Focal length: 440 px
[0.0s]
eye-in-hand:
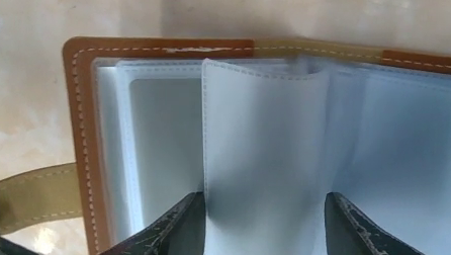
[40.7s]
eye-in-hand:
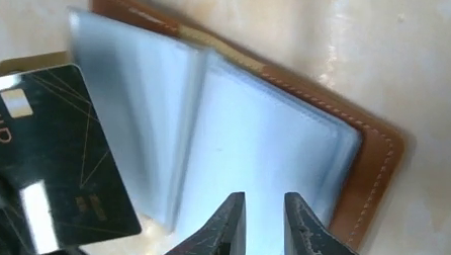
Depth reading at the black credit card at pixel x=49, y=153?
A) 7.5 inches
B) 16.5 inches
A)
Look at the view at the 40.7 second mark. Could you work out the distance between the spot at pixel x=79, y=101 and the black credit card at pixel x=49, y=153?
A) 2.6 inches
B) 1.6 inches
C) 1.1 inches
C)
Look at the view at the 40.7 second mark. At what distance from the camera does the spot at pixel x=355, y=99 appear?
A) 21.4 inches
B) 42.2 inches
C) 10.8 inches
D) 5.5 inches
D)
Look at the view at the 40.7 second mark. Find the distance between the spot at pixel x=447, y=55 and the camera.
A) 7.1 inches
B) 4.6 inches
B)
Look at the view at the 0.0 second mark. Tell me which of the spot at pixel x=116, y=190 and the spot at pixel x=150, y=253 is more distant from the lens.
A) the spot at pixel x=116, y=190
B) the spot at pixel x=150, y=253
A)
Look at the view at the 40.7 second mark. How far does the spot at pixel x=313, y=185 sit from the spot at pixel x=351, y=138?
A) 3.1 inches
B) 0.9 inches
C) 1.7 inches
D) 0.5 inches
B)
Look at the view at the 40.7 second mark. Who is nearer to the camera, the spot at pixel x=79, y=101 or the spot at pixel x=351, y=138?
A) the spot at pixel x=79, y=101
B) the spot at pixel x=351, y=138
B)
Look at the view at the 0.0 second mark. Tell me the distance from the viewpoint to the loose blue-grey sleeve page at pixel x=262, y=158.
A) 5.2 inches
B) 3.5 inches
A)
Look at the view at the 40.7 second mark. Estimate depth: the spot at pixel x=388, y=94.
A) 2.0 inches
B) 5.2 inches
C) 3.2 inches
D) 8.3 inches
B)
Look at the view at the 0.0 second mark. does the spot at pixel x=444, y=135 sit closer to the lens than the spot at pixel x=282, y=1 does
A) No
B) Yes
B)
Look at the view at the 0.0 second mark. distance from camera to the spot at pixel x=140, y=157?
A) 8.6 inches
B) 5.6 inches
B)
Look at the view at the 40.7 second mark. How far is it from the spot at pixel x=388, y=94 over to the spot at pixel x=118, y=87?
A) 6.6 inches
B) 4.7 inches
B)
